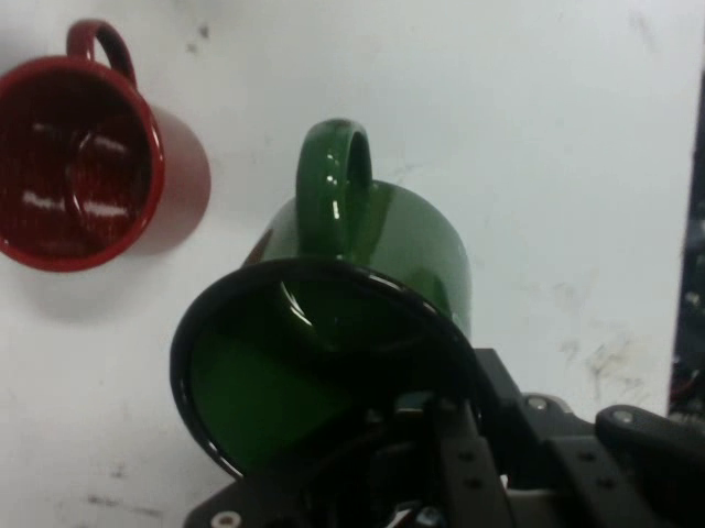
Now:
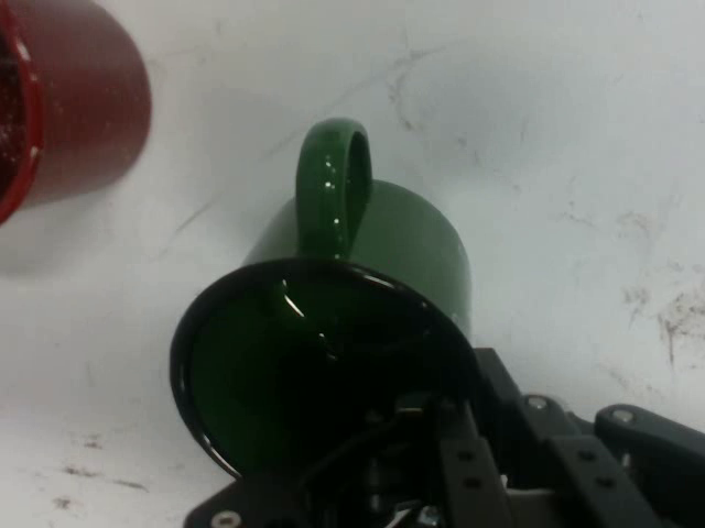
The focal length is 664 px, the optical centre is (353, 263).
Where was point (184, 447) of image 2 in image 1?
[201, 475]
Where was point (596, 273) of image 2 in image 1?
[540, 328]
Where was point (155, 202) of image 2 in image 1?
[203, 264]
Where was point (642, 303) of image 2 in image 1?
[574, 352]
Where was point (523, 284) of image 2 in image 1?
[487, 335]
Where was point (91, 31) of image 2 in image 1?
[182, 132]
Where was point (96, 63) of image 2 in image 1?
[186, 153]
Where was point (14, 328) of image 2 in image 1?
[64, 367]
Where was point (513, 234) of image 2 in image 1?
[480, 297]
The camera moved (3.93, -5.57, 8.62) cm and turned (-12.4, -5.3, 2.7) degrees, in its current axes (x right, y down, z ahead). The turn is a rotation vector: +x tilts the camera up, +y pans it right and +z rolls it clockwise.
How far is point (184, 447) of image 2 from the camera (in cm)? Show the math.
Same point in image 1: (201, 475)
Lens distortion: small
Corrected for the turn = (201, 475) rotated by (12.4, 5.3, -2.7) degrees = (276, 328)
Disparity in y = 328 - 447 = -119 px
Pixels from centre = 328 - 263 = 65 px
Depth = (focal length * move down - pixels from centre * move ahead) / disparity = (664 * (-5.57) - 65 * 8.62) / (-119) = (-3698.48 - 560.3) / (-119) = -4258.78 / (-119) = 35.8 cm
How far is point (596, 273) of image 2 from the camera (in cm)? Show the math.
Same point in image 1: (540, 328)
Lens distortion: small
Corrected for the turn = (540, 328) rotated by (12.4, 5.3, -2.7) degrees = (609, 173)
Disparity in y = 173 - 273 = -100 px
Pixels from centre = 173 - 263 = -90 px
Depth = (focal length * move down - pixels from centre * move ahead) / disparity = (664 * (-5.57) - (-90) * 8.62) / (-100) = (-3698.48 - (-775.8)) / (-100) = -2922.68 / (-100) = 29.2 cm
